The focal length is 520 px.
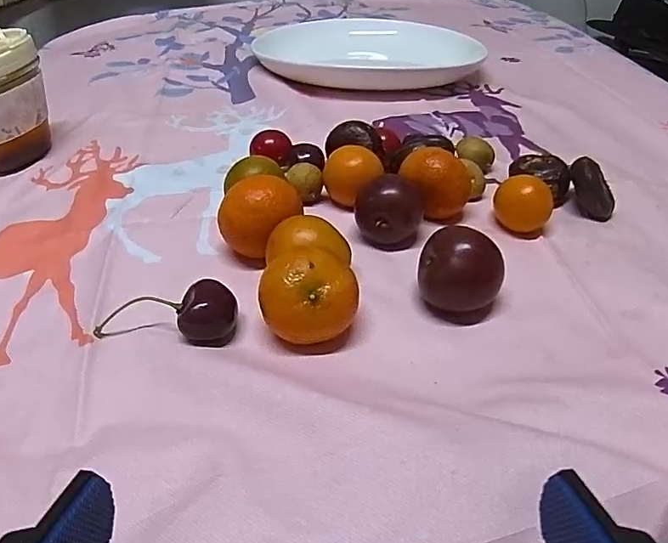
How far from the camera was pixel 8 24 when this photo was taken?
3.482ft

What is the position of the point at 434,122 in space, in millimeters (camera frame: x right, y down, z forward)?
(84, -127, 425)

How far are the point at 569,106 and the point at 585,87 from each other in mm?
82

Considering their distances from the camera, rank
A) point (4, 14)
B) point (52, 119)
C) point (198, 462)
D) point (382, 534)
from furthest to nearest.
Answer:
1. point (4, 14)
2. point (52, 119)
3. point (198, 462)
4. point (382, 534)

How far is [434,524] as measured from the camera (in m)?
0.14

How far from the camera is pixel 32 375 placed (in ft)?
0.70

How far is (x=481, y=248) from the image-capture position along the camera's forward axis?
0.763 feet

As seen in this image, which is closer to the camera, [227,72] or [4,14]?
[227,72]

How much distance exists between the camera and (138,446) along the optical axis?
0.18 metres

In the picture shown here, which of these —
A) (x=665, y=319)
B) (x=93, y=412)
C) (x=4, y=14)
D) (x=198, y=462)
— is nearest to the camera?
(x=198, y=462)

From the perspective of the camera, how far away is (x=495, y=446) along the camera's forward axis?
0.17 m

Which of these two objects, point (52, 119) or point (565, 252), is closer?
point (565, 252)

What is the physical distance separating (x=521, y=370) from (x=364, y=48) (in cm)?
50.7

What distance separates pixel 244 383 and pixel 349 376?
0.144ft

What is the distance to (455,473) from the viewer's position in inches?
6.22

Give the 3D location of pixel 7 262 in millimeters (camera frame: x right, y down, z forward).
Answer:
(-206, -11, 285)

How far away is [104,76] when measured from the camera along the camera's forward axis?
1.837ft

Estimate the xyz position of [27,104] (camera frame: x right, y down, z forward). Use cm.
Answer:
(-25.5, -14.8, 37.1)

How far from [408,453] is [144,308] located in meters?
0.15

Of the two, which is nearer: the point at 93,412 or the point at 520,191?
the point at 93,412

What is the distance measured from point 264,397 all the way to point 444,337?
0.288 ft

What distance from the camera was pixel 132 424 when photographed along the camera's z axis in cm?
19.1
